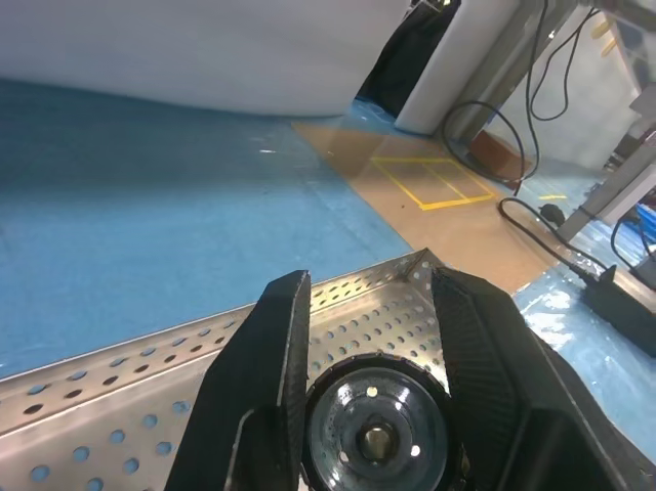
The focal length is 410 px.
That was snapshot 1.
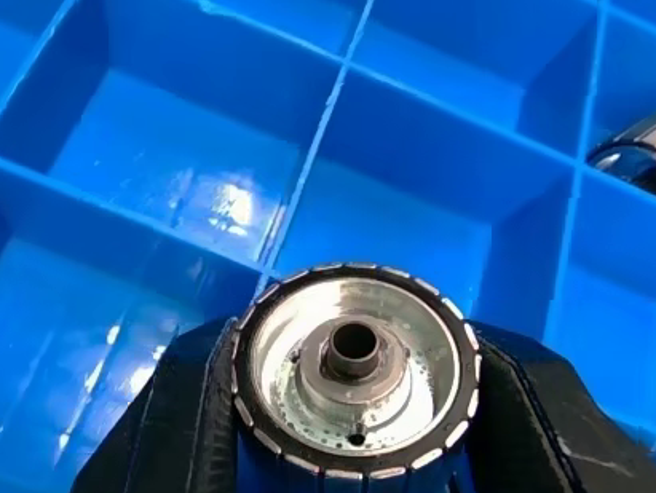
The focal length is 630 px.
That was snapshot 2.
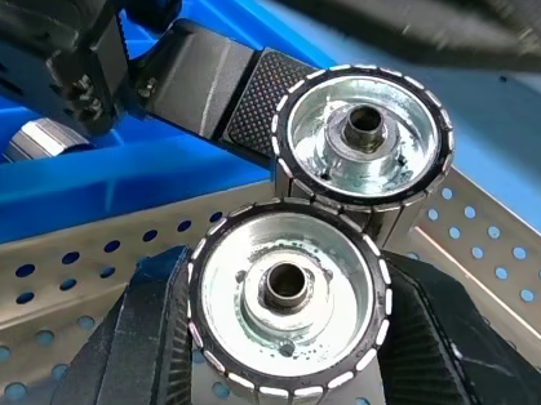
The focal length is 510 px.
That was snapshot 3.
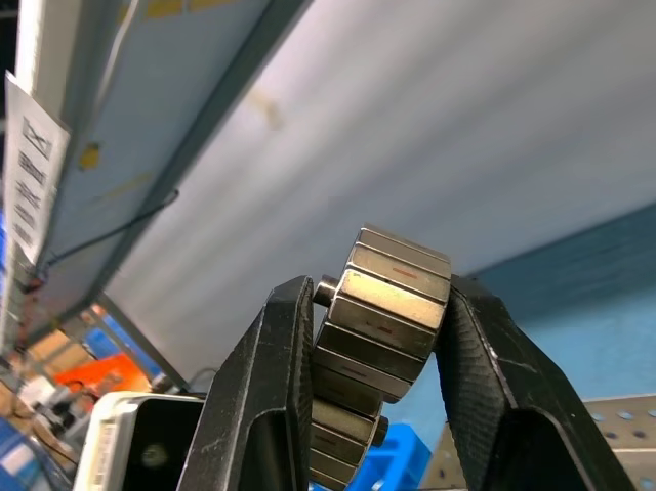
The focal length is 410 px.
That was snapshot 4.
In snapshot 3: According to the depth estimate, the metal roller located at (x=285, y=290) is 85mm from the camera.
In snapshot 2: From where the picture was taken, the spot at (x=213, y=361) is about 82mm away.
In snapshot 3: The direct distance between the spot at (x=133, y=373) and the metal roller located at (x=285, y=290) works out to 31mm.
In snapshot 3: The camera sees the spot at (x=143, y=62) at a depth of 123mm.
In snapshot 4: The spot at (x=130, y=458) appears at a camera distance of 131mm.
